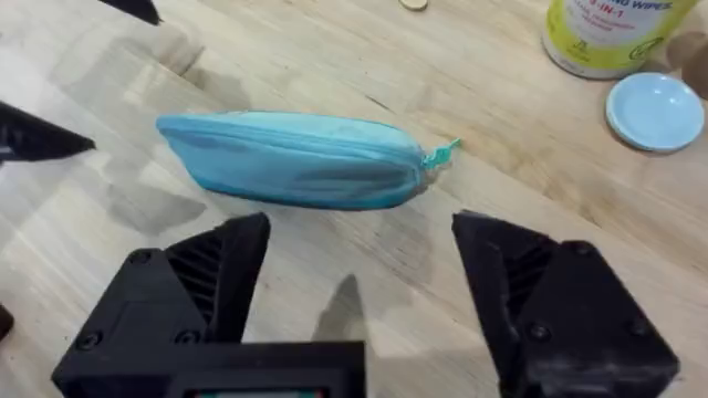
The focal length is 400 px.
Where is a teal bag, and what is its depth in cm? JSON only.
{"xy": [313, 160], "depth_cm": 31.9}
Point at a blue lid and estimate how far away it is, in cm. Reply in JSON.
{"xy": [655, 105], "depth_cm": 37.1}
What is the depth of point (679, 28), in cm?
40.8
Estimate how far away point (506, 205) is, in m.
0.369
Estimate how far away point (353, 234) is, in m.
0.377
